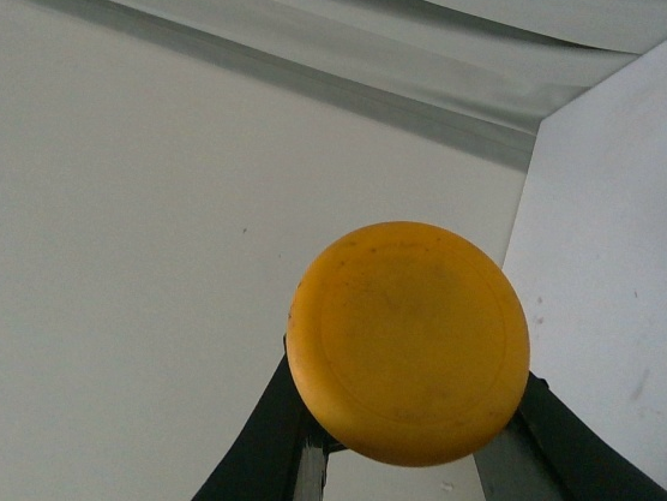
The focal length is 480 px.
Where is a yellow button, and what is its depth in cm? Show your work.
Position in the image: (407, 333)
Edge pixels: (407, 222), (407, 465)
Size in the image = 465 - 222 = 243 px
Real size ≈ 3.5 cm
Depth = focal length * real size / size in the image = 480 * 3.5 / 243 = 6.9 cm
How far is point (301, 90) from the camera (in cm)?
80.1
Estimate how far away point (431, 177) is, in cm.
80.2
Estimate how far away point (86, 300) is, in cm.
75.5
